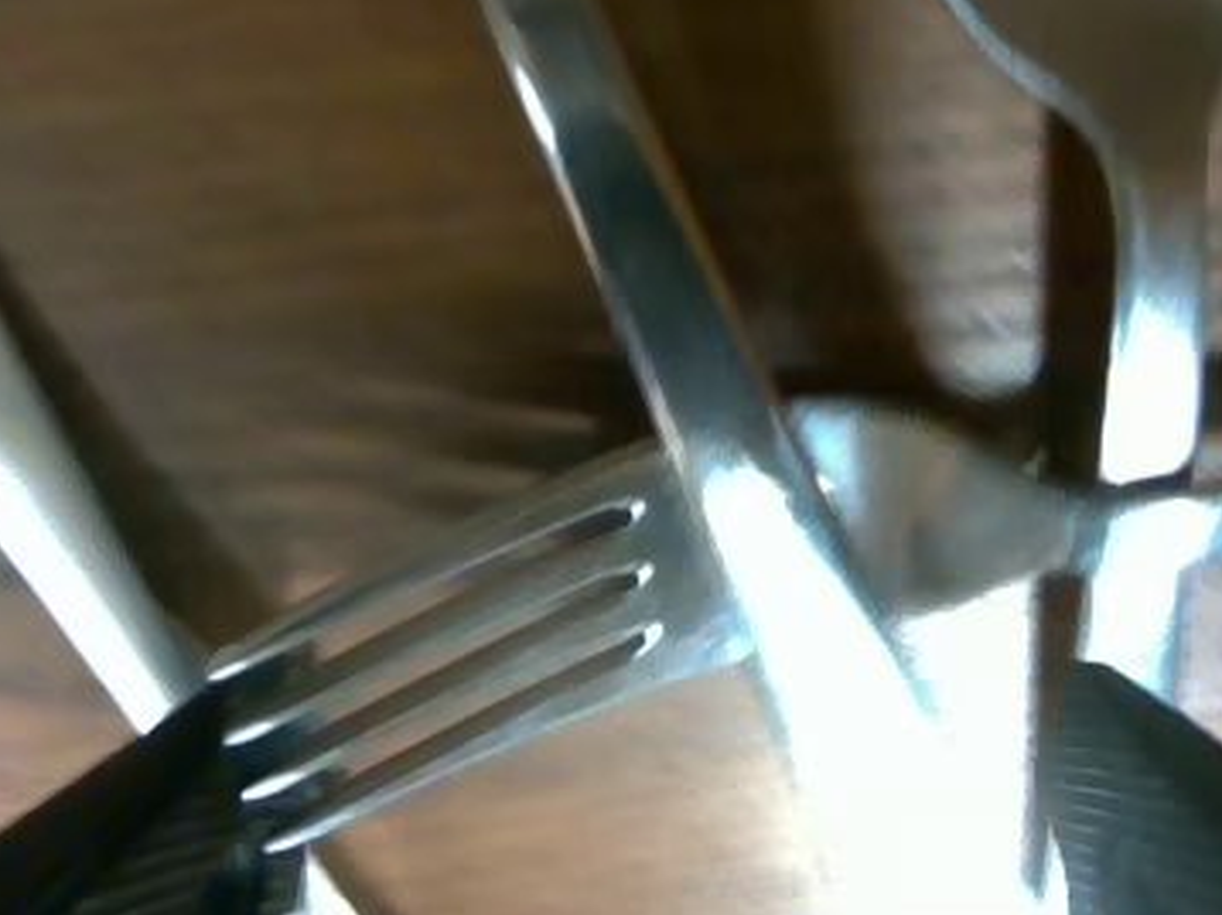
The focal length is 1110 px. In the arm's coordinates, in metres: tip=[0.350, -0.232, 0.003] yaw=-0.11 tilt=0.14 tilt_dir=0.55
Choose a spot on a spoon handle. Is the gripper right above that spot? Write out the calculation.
Spoon handle: pixel (629, 240)
Going straight down, the gripper lands at: (665, 677)
Error right in the image ≈ -0.003 m
Error up in the image ≈ 0.041 m
Image right, in the arm's axes = (cos(yaw), sin(yaw)) = (cos(-0.11), sin(-0.11)) = (0.994, -0.110)
Image up, in the arm's axes = (-sin(yaw), cos(yaw)) = (0.110, 0.994)
Move = error right × image right + error up × image up = -0.003 × (0.994, -0.110) + 0.041 × (0.110, 0.994) = (0.002, 0.041) m
Target = tip + move = (0.350, -0.232) + (0.002, 0.041) = (0.352, -0.191) m
Distance to move = √(0.002² + 0.041²) = 0.041 m
Lined up (within 0.02 m)? 0.041 ≥ 0.02, so no
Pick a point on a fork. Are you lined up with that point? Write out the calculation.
Fork: pixel (459, 636)
Going straight down, the gripper lands at: (665, 677)
Error right in the image ≈ -0.018 m
Error up in the image ≈ 0.005 m
Image right, in the arm's axes = (cos(yaw), sin(yaw)) = (cos(-0.11), sin(-0.11)) = (0.994, -0.110)
Image up, in the arm's axes = (-sin(yaw), cos(yaw)) = (0.110, 0.994)
Move = error right × image right + error up × image up = -0.018 × (0.994, -0.110) + 0.005 × (0.110, 0.994) = (-0.017, 0.007) m
Target = tip + move = (0.350, -0.232) + (-0.017, 0.007) = (0.333, -0.225) m
Distance to move = √((-0.017)² + 0.007²) = 0.018 m
Lined up (within 0.02 m)? 0.018 < 0.02, so yes
